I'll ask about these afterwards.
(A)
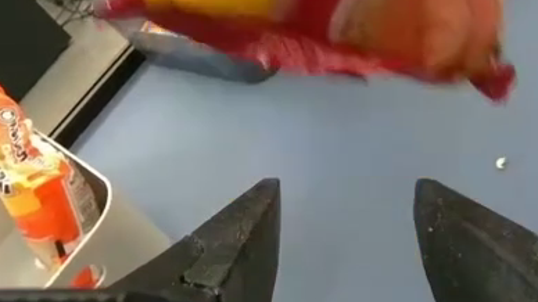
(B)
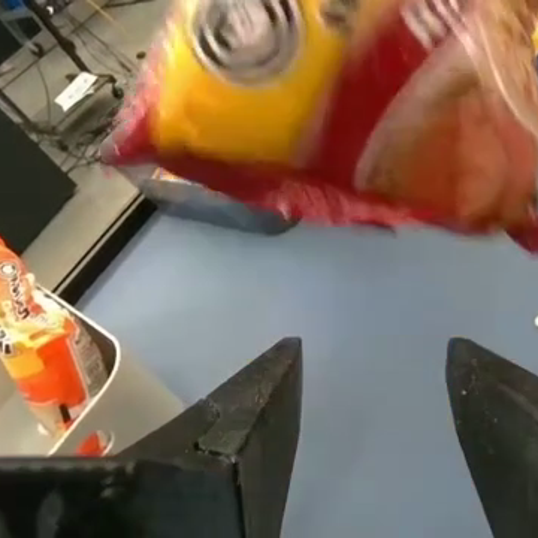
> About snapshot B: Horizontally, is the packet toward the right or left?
Left.
